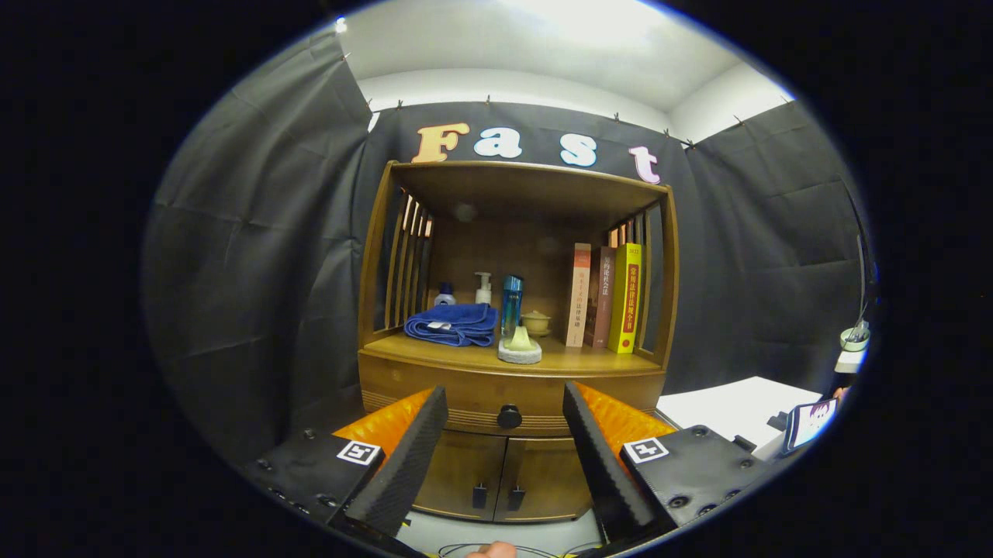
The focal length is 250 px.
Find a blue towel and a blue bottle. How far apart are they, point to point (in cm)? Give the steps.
Blue towel: pixel (467, 318), depth ≈ 54.2 cm
Blue bottle: pixel (512, 284), depth ≈ 69.4 cm
Gap in the image plane ≈ 13.6 cm
Depth gap = 69.4 − 54.2 = 15.2 cm
Distance = √(gap in the image plane² + depth gap²) = √(13.6² + 15.2²) = 20.4 cm
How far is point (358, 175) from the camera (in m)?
1.022
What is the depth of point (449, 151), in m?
1.067
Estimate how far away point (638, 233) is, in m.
0.556
